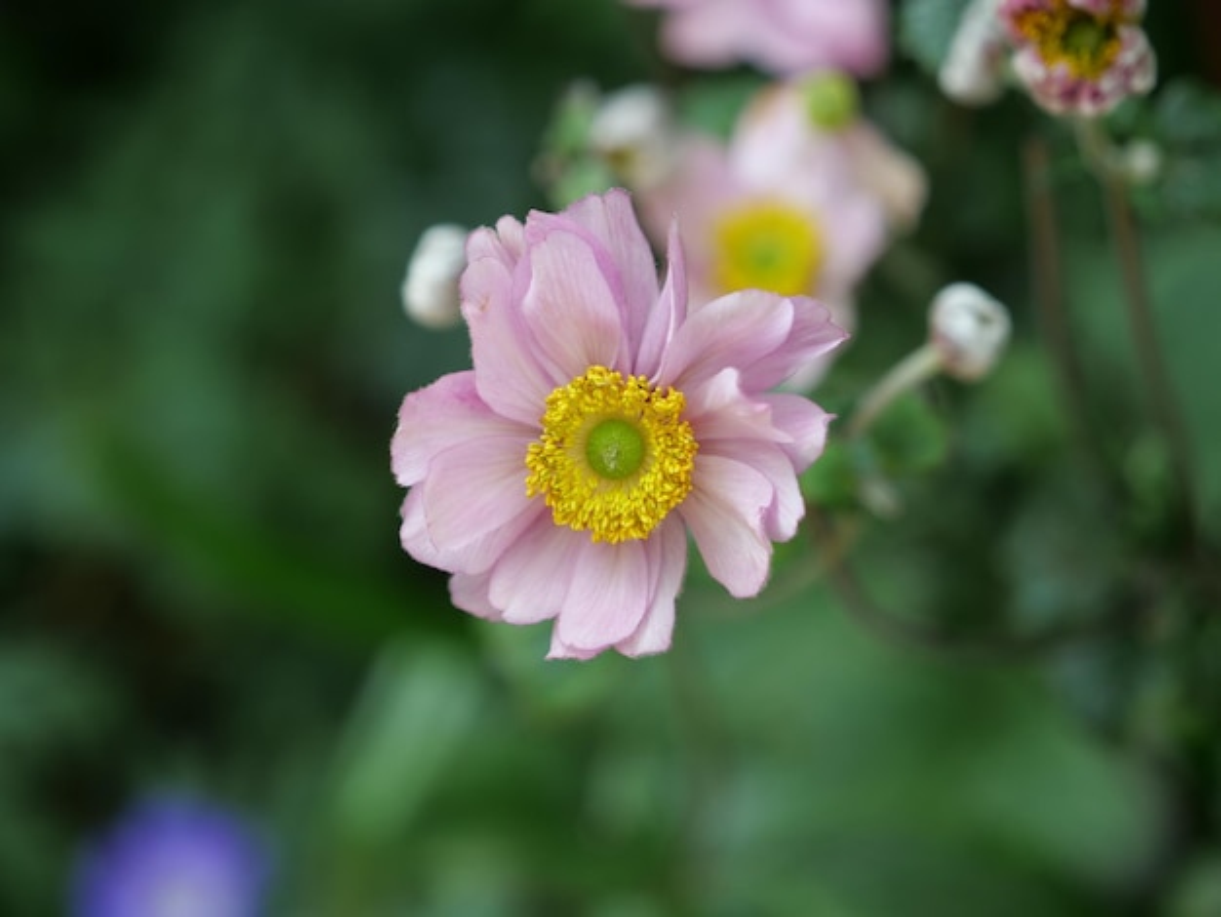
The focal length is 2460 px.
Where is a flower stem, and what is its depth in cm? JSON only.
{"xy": [1140, 313], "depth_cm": 36.1}
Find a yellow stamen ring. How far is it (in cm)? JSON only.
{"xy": [611, 455], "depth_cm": 32.2}
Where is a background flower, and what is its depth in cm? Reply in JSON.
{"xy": [775, 211], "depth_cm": 42.2}
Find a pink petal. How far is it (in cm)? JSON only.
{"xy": [502, 342], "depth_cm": 30.6}
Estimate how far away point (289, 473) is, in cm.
59.5
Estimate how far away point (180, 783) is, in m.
0.596
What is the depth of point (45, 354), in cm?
59.1
